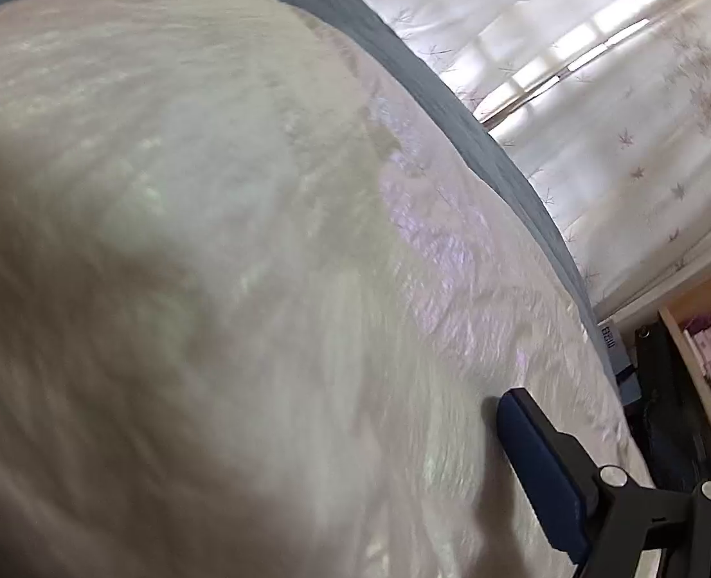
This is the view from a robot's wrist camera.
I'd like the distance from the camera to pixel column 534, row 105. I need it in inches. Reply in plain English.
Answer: About 44.0 inches from the camera.
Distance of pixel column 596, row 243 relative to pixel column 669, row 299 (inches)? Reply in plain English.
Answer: It's about 15.5 inches.
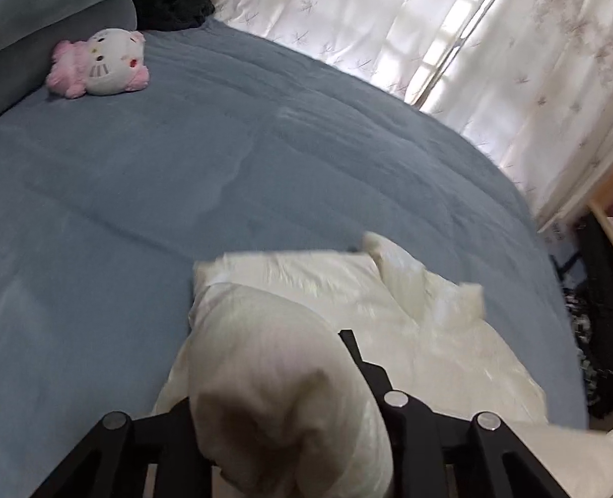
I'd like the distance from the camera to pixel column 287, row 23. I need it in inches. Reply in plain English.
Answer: About 40.9 inches from the camera.
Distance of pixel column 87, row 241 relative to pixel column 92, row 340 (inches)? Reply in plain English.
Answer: It's about 5.0 inches.
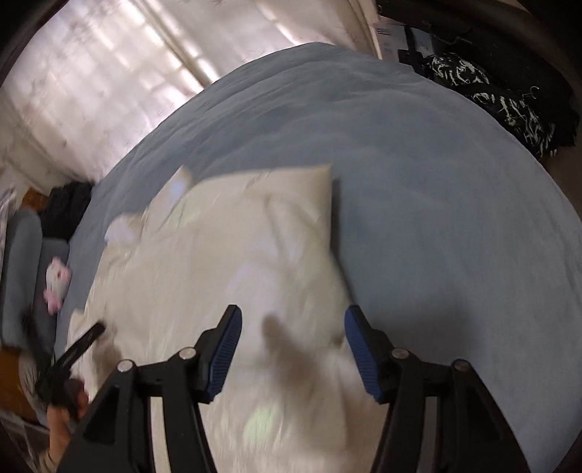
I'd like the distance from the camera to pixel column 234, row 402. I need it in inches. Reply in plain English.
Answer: About 5.7 inches from the camera.
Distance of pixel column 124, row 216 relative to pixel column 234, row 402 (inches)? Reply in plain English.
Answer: It's about 15.2 inches.
